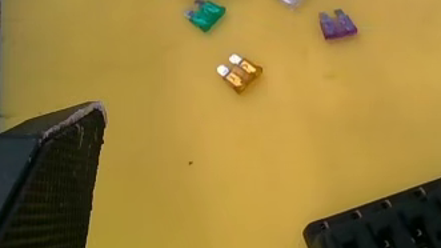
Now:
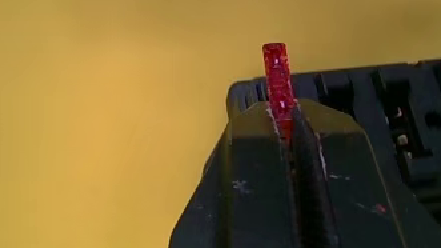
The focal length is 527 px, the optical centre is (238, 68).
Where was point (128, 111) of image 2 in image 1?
out of view
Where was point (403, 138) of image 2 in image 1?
[423, 245]
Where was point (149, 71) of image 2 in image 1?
[248, 222]
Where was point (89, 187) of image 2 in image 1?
out of view
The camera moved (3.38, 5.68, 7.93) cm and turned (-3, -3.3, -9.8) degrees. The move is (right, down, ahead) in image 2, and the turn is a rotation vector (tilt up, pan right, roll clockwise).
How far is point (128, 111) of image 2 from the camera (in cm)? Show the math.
Match in image 1: out of view, so can't triangulate
Depth ≈ 15.1 cm
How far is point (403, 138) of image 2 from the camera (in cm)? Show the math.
Match in image 1: (423, 245)
Lens distortion: small
With the camera's turn undone = (423, 245) rotated by (3, 3.3, 9.8) degrees = (423, 250)
Disparity in y = 250 - 138 = 112 px
Pixels from centre = 250 - 68 = 182 px
Depth = (focal length * move down - pixels from centre * move ahead) / disparity = (527 * 5.68 - 182 * 7.93) / 112 = (2993.36 - 1443.26) / 112 = 1550.1 / 112 = 13.8 cm
